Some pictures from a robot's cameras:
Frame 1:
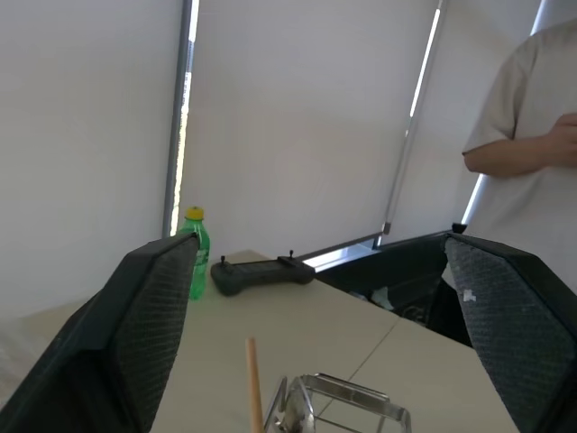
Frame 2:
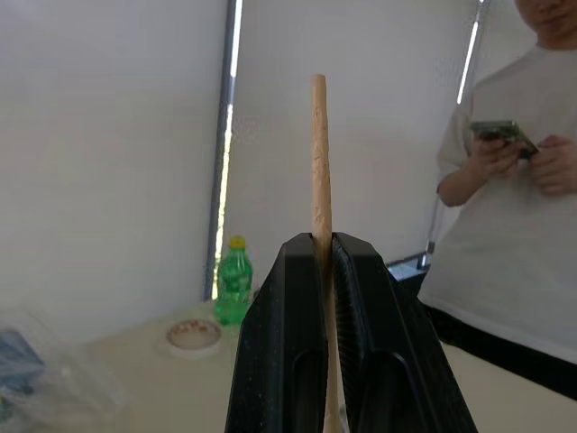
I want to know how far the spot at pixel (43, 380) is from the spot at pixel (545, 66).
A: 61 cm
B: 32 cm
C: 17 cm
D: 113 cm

D

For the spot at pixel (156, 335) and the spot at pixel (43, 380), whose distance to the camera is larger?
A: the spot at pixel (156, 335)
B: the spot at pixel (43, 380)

A

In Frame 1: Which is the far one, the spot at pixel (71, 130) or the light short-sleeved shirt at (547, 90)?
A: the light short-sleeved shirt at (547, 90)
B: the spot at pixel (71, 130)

A

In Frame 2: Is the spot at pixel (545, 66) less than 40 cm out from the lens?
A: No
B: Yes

A

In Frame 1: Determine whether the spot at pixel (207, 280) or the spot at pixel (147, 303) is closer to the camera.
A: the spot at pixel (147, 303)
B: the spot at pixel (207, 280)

A

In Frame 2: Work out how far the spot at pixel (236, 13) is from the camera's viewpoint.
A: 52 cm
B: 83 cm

B

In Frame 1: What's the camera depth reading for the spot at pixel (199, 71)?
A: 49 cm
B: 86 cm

B

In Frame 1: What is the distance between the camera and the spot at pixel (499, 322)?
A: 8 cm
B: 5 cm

A

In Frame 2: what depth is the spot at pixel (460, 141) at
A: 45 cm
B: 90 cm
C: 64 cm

B

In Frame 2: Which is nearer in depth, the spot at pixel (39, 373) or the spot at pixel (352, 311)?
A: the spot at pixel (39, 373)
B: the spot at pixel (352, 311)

B

